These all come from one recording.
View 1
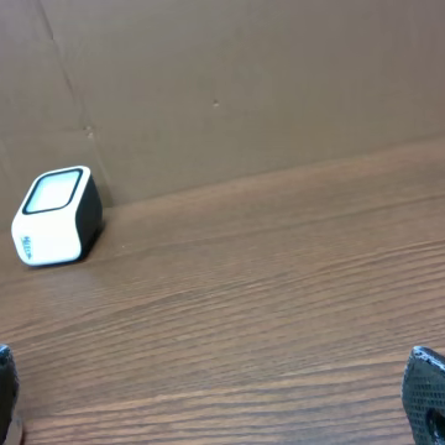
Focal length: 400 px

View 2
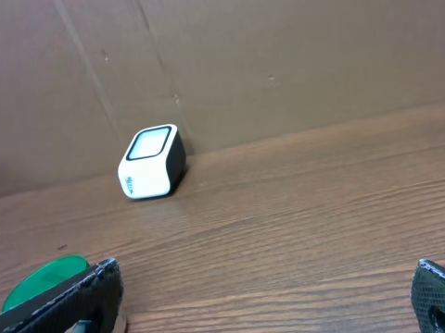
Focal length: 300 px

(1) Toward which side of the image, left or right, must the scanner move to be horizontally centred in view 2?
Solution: right
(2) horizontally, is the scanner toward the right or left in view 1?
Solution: left
